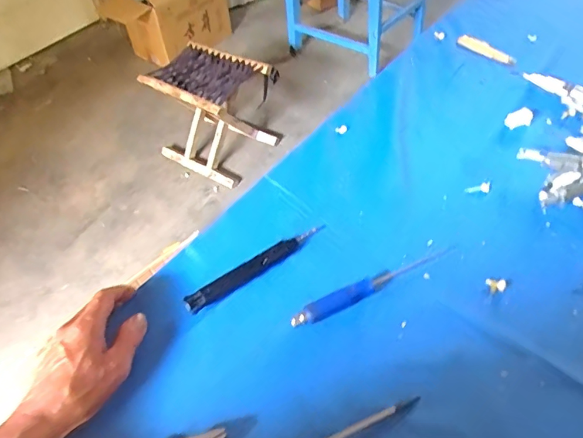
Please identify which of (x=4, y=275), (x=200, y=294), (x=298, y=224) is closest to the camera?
(x=200, y=294)

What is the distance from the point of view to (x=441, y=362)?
1.425 ft

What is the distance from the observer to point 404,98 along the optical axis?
0.693m

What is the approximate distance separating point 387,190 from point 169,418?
357 mm

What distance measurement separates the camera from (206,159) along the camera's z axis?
1.509 meters

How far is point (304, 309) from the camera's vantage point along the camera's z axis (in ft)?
1.526

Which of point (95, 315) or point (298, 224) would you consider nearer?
point (95, 315)

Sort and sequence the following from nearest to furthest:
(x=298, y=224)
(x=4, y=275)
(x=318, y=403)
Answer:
(x=318, y=403) → (x=298, y=224) → (x=4, y=275)

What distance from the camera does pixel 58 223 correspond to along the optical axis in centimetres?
139.5

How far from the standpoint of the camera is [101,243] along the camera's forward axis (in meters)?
1.380

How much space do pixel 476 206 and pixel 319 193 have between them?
0.187 meters

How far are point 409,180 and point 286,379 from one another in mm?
296

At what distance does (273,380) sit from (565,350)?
27.0 cm

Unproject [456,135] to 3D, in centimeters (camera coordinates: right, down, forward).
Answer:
(22.5, -11.4, 64.0)

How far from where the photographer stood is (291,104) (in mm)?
1648

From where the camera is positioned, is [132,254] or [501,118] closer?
[501,118]

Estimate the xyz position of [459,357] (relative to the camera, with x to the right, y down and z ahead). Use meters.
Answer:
(0.156, 0.129, 0.436)

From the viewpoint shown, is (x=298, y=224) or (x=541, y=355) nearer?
(x=541, y=355)

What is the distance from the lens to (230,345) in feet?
1.501

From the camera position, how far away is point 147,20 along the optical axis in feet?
5.795

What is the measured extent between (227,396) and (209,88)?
111.0cm

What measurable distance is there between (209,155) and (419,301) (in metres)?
1.110

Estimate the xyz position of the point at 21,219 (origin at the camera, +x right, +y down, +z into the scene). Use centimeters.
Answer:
(-84.5, 0.0, 143.5)
